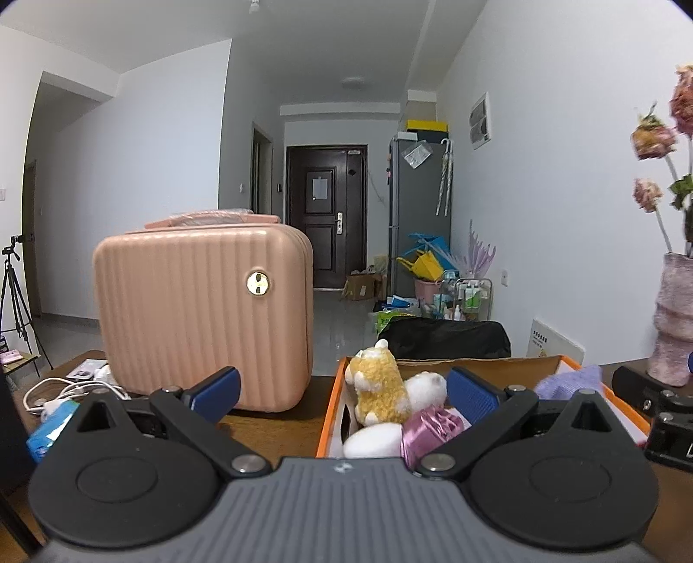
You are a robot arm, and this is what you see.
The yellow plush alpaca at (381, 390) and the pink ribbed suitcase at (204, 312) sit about 22.1 cm from each other.
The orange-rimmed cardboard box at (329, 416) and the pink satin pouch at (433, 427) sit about 9.6 cm from each other.
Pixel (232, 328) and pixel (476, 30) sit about 257.4 cm from each other.
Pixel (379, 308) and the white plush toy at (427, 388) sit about 293.3 cm from each other.
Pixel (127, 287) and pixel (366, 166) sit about 447.4 cm from each other.
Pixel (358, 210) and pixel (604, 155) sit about 394.9 cm from each other.
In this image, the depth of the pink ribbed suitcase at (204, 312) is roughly 35.3 cm.
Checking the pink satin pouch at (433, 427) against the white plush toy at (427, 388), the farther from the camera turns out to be the white plush toy.
